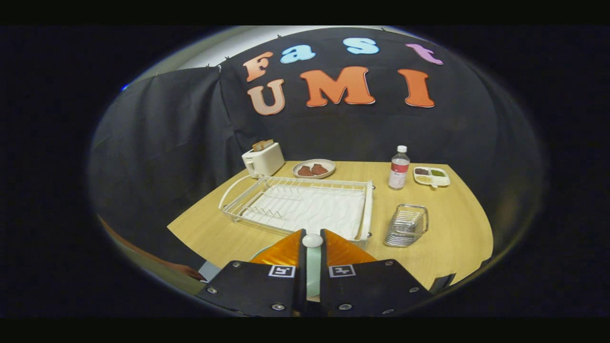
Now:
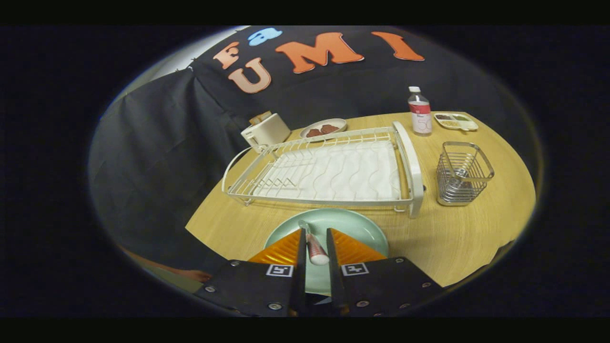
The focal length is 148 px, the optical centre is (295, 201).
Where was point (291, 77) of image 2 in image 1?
[303, 109]
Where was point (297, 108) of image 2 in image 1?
[297, 141]
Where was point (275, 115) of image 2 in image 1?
[276, 145]
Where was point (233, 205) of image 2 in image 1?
[222, 218]
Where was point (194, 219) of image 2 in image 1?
[178, 221]
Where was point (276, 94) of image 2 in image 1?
[283, 121]
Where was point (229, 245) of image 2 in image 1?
[212, 252]
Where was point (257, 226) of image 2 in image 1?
[241, 243]
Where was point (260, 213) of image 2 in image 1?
[246, 232]
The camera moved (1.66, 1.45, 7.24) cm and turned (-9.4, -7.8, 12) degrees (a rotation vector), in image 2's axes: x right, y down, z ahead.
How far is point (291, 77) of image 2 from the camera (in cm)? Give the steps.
Match in image 1: (303, 109)
Lens distortion: too large to triangulate
Estimated depth ≈ 51.1 cm
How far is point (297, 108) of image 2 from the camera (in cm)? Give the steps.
Match in image 1: (297, 141)
Lens distortion: too large to triangulate
Estimated depth ≈ 64.3 cm
